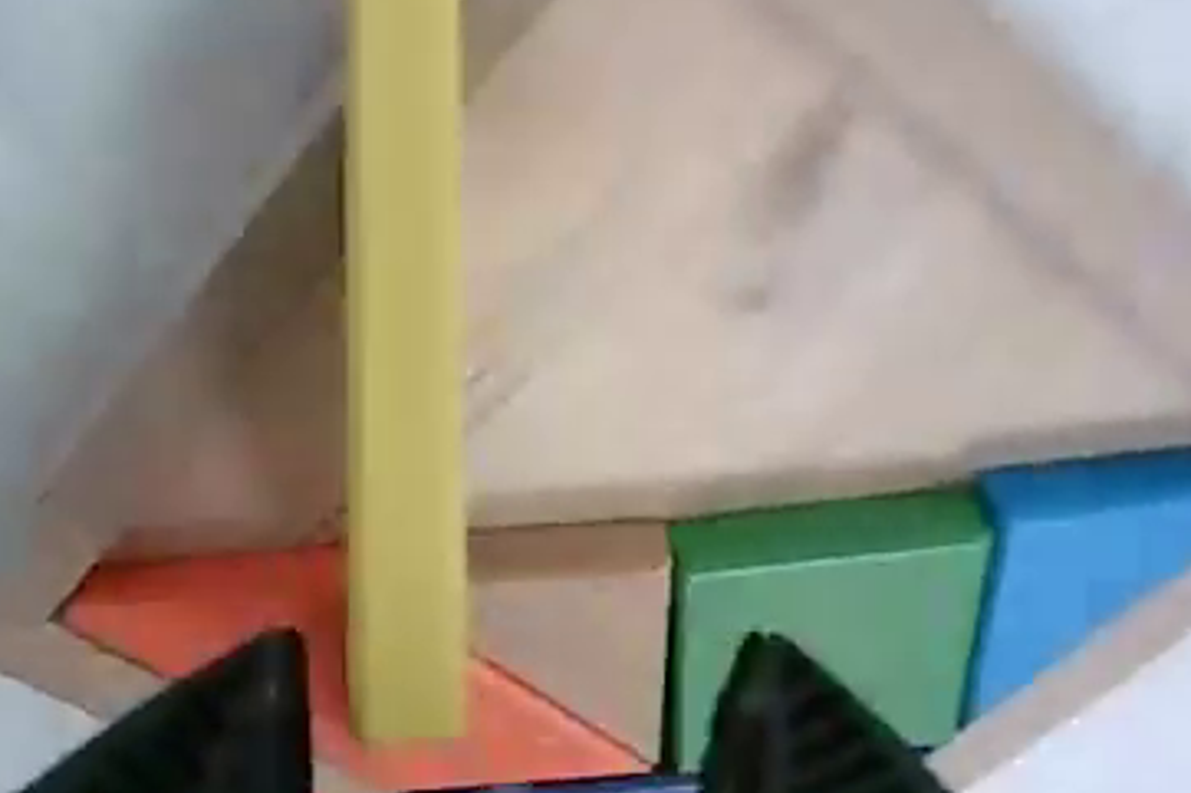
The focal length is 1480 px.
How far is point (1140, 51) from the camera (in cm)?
14.1
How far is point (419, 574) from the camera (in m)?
0.106
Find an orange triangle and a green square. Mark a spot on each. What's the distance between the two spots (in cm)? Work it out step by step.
Orange triangle: pixel (172, 616), depth ≈ 17.0 cm
Green square: pixel (873, 584), depth ≈ 16.8 cm
Gap across the image ≈ 8.0 cm
Depth gap = 17.0 - 16.8 = 0.2 cm
Straight-line distance = √(gap across the image² + depth gap²) = √(8.0² + 0.2²) = 8.0 cm
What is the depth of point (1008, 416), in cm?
16.4
